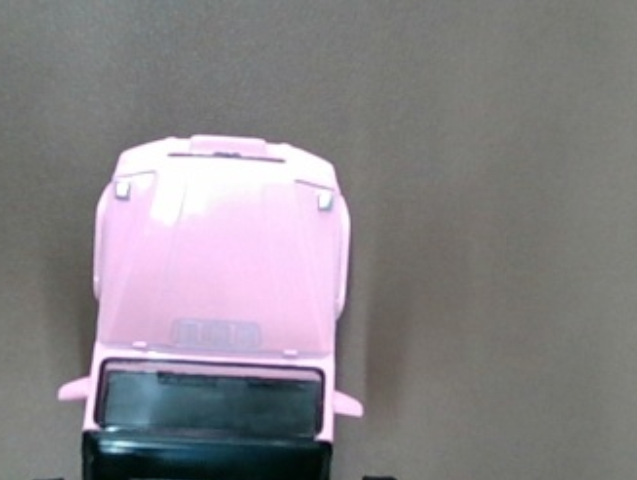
<question>Need depth of point (63, 133) from the camera. (Unit: mm)</question>
<answer>Estimated at 166 mm.</answer>
<question>Camera-to-point (558, 160) range, in mm?</question>
<answer>Roughly 179 mm from the viewpoint.</answer>
<question>How far apart, point to point, are point (244, 40) and point (133, 406), in mm?</question>
<answer>Roughly 84 mm.</answer>
<question>Checking: how far is point (244, 40) from my camera right now, in mm?</question>
<answer>Roughly 168 mm from the viewpoint.</answer>
<question>How far off is point (563, 436) from point (591, 219), in mm?</question>
<answer>The distance is about 53 mm.</answer>
<question>What distance separates point (563, 436) from the camera, in mm?</question>
<answer>188 mm.</answer>
<question>Camera distance of point (133, 406), in mm?</question>
<answer>132 mm from the camera.</answer>
<question>What depth does the camera see point (591, 219) at, in mm?</question>
<answer>The camera is 182 mm from point (591, 219).</answer>
